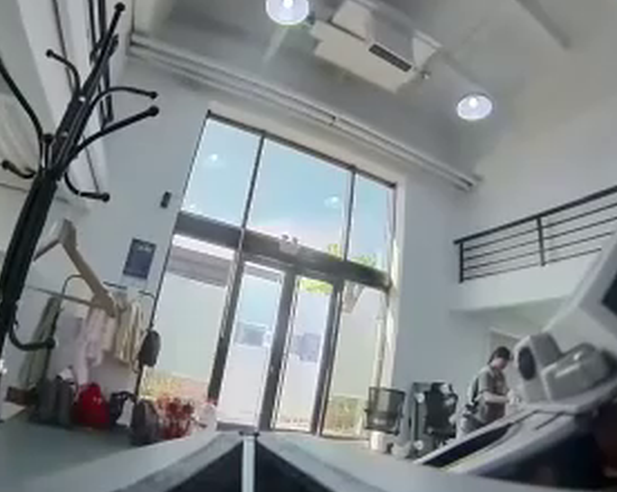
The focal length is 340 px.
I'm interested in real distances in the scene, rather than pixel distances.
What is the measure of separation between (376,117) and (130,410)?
5501 millimetres

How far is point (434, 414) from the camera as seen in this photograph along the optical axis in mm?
4605

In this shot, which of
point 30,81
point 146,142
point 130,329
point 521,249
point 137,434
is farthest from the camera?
point 521,249

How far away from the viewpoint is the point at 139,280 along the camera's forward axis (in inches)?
139.46

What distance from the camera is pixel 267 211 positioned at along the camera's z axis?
478.1 centimetres

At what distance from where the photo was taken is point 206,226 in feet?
14.052

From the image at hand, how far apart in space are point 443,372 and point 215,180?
464.1 cm

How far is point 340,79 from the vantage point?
533.7cm

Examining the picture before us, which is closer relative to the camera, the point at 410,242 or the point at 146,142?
the point at 146,142

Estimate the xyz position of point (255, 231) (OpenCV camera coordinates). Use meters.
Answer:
(-0.720, -0.206, 4.622)

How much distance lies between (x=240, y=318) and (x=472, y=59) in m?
5.080

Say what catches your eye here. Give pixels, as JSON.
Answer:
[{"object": "hanger", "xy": [70, 269]}]

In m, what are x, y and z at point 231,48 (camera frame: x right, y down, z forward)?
(-1.076, -3.017, 4.623)

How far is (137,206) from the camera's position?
374.1cm

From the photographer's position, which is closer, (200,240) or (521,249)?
(200,240)

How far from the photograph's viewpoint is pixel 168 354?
3638 mm

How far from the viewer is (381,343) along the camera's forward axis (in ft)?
17.118

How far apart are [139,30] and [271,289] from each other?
4138 millimetres
